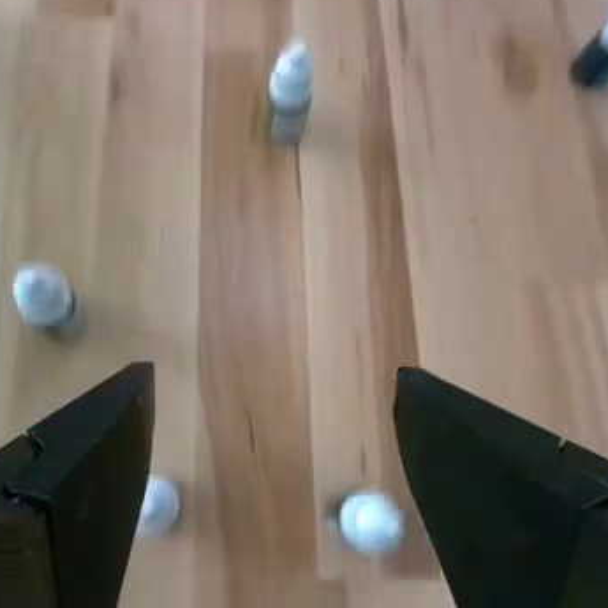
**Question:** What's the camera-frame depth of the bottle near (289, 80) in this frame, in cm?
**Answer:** ~22.0 cm

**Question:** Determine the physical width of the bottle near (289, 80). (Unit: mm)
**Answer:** ~17 mm

